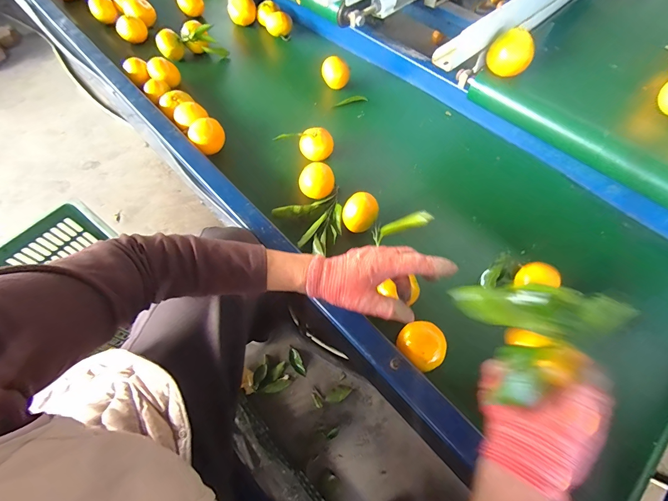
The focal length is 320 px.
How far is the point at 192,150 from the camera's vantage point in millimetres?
611

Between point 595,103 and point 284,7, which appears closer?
point 595,103

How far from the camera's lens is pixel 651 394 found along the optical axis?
46.2 centimetres

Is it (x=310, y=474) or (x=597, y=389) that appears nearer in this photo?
(x=597, y=389)

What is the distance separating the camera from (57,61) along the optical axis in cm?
156.5

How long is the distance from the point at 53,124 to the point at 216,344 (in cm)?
156.3

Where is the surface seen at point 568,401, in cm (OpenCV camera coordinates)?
(20.8, 13.4, 28.2)

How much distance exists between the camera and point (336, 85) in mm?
706

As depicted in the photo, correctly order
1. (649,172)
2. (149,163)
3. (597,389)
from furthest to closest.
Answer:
(149,163)
(649,172)
(597,389)

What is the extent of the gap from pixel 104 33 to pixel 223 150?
0.57 meters

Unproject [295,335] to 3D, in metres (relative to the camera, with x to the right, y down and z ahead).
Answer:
(-0.105, 0.230, 0.859)

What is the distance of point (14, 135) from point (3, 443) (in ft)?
5.89

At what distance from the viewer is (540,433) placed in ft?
0.93

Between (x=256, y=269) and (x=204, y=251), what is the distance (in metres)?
0.06

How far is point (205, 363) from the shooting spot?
420mm

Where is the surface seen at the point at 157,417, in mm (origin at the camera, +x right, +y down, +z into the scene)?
(-207, 195, 371)

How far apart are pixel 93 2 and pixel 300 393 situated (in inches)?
42.91

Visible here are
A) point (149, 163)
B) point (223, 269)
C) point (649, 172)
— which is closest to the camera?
point (223, 269)

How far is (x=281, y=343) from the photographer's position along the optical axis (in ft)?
2.81

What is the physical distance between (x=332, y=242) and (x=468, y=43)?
35.7cm

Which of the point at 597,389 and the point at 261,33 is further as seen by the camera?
the point at 261,33

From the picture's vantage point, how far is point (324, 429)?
2.488 feet

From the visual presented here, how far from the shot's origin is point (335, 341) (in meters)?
0.85
